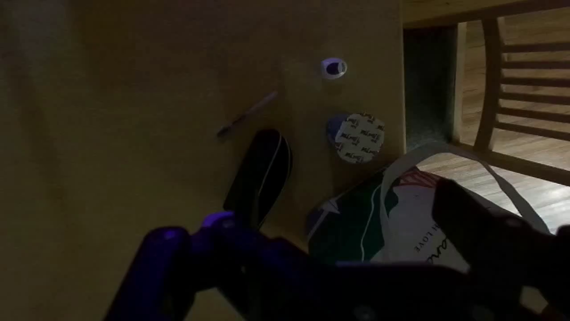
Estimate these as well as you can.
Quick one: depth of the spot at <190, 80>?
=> ~58.6 cm
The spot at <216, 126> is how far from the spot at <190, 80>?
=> ~9.5 cm
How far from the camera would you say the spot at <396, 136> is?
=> ~70.9 cm
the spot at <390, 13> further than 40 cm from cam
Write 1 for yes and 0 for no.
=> 1
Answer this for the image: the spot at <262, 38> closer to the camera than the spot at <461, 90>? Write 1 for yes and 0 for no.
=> 1
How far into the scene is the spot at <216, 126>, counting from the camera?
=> ~61.9 cm
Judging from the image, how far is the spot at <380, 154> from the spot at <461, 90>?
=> ~57.5 cm
